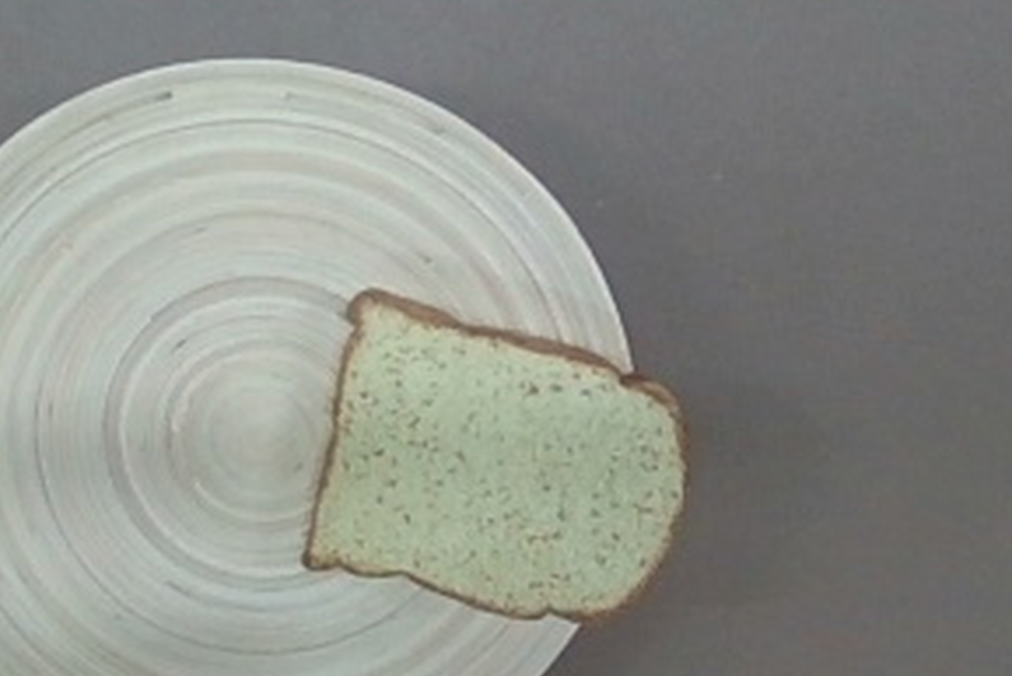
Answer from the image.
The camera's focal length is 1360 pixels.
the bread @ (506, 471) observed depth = 533 millimeters
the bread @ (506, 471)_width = 140 millimeters
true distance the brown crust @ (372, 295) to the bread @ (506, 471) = 86 millimeters
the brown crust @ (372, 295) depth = 534 millimeters
